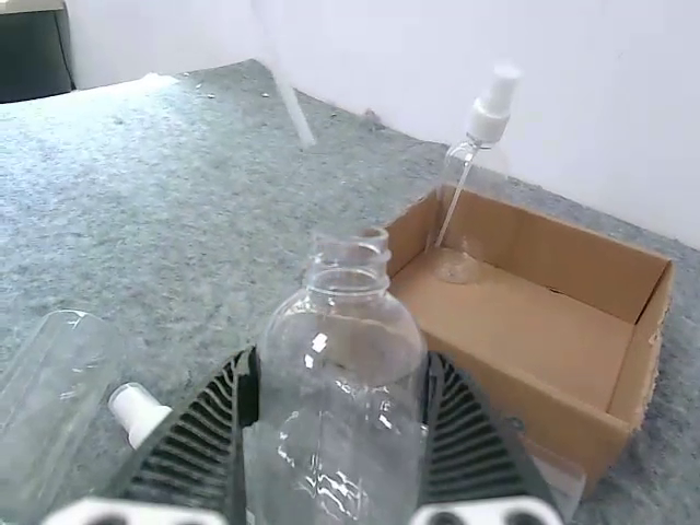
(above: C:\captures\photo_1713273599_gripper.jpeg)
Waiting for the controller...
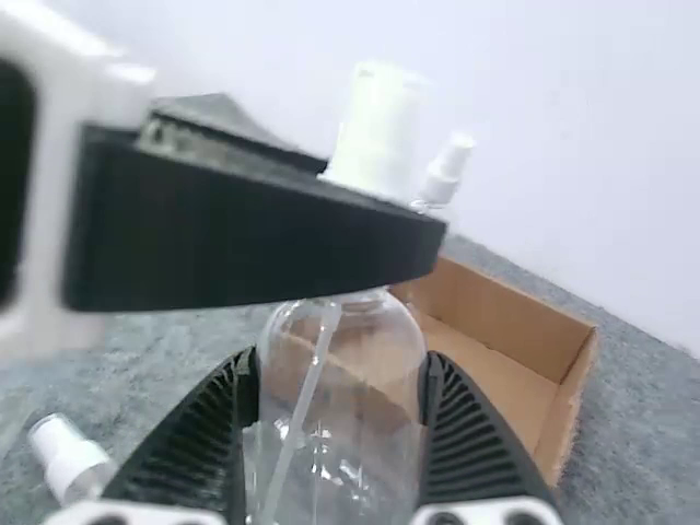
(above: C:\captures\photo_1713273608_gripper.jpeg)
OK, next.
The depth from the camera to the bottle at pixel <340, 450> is 12.4 cm.
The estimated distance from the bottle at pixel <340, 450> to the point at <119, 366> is 20.2 cm.
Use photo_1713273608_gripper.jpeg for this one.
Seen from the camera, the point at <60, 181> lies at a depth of 6.0 cm.
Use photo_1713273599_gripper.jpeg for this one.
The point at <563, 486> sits 21.5 cm from the camera.
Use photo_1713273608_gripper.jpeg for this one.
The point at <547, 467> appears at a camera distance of 23.3 cm.
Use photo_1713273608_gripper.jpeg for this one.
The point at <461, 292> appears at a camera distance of 36.3 cm.
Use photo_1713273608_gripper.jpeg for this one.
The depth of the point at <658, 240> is 42.0 cm.
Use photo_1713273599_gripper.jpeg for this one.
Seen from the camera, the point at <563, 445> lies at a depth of 20.8 cm.
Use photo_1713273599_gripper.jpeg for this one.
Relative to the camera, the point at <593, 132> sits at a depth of 44.2 cm.
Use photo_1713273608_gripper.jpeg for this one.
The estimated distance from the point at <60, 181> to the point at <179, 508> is 5.0 cm.
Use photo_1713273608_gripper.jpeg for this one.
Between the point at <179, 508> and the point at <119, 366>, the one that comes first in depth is the point at <179, 508>.
